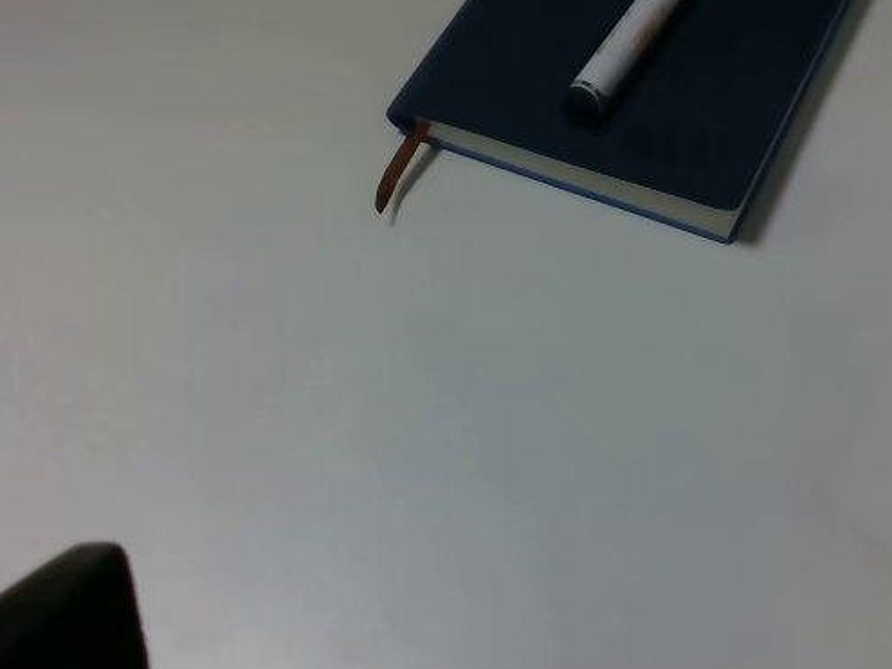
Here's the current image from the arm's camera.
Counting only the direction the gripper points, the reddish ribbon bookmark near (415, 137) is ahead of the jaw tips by 33.5cm.
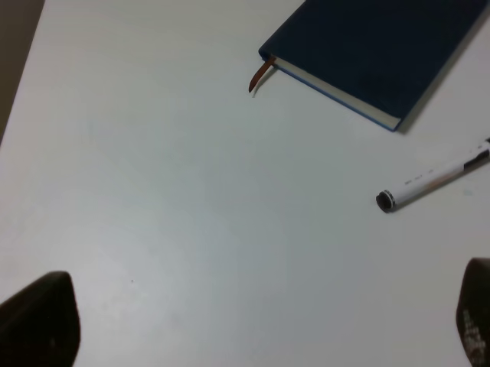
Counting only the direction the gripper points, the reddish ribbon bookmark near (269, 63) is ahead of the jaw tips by 35.4cm.
